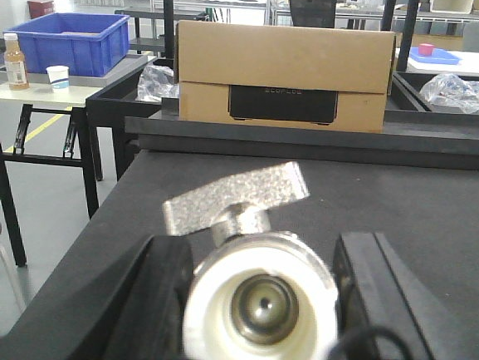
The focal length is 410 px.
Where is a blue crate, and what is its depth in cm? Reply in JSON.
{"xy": [70, 40], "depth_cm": 140.2}
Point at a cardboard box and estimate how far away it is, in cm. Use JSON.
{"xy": [282, 73], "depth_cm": 87.9}
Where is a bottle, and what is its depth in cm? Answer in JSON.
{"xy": [14, 61], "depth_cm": 135.7}
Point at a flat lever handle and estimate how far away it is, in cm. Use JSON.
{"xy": [237, 198], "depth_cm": 15.5}
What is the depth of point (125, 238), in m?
0.663
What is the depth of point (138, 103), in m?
1.263
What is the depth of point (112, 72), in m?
1.515
